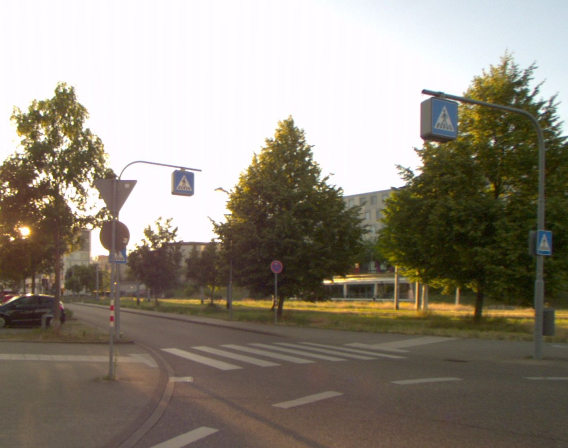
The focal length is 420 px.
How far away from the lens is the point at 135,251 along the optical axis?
37.0 meters

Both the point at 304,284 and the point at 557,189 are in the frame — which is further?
the point at 304,284

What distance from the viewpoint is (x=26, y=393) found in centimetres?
557

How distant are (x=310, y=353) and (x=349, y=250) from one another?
1110 cm

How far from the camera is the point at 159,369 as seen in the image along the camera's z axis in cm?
916

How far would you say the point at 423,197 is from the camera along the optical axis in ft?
70.2

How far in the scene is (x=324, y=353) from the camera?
1282 cm

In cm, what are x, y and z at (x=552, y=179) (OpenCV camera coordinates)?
(918, -132, 1932)

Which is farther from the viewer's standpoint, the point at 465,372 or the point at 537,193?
the point at 537,193

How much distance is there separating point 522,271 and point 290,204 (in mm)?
9574

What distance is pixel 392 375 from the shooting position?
9.67 m

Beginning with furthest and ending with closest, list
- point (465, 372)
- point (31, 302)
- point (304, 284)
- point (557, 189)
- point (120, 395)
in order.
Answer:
point (304, 284)
point (557, 189)
point (31, 302)
point (465, 372)
point (120, 395)

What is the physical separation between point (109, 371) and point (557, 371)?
1033cm

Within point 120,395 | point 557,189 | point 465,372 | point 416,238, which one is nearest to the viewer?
point 120,395

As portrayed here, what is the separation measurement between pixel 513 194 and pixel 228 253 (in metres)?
12.7

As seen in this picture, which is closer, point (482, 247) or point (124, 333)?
point (124, 333)

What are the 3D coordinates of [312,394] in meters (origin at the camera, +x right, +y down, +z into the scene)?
(0.47, 2.95, 7.38)

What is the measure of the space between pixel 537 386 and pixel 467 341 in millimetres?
6761

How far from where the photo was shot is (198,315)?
29870 millimetres

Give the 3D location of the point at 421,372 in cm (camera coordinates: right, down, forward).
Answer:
(291, 334, 1018)

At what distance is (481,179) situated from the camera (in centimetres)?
1899

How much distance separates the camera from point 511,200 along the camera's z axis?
19166mm

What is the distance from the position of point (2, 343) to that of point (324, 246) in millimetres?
15498
